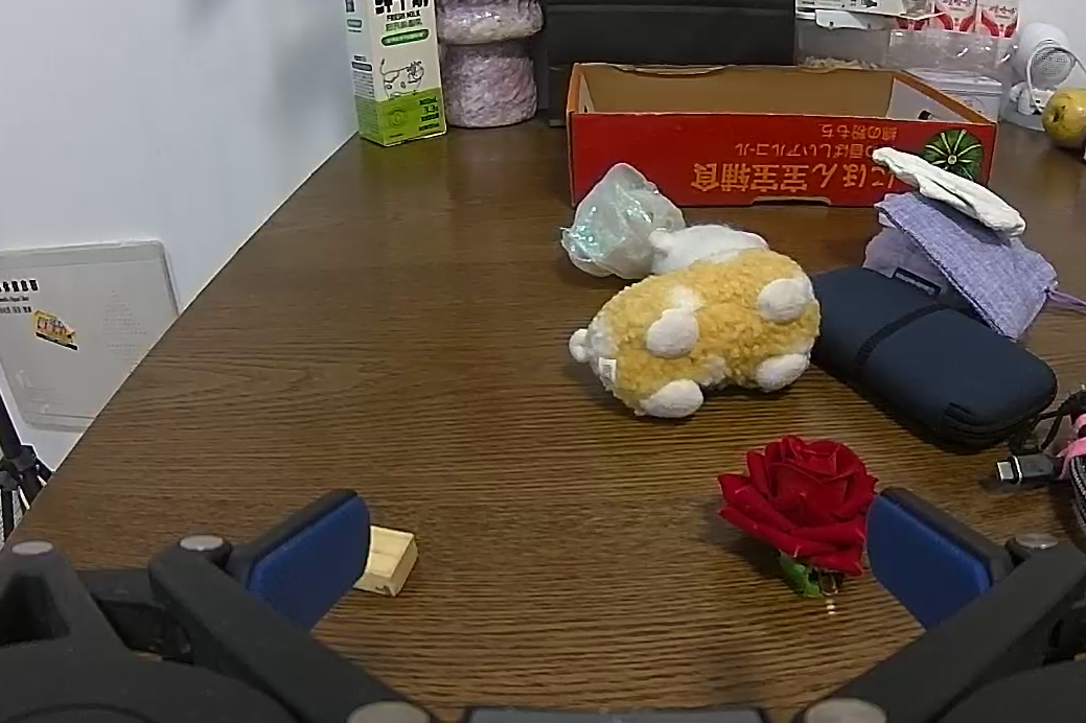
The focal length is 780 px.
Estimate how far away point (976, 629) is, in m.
0.073
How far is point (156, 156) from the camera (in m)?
0.909
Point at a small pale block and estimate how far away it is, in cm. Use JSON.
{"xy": [393, 553], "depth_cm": 24.5}
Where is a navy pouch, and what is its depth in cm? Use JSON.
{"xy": [950, 378], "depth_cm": 31.0}
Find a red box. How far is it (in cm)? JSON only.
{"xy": [724, 133], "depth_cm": 54.0}
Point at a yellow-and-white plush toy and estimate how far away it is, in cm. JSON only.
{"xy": [724, 311], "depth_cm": 32.6}
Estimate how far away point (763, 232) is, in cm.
52.4
